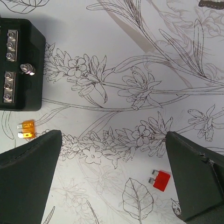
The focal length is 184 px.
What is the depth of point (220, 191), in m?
0.073
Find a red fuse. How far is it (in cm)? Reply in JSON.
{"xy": [161, 180], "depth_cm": 19.5}
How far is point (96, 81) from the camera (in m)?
0.198
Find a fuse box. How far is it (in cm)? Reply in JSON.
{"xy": [31, 42], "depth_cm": 16.7}
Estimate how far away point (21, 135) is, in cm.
19.9
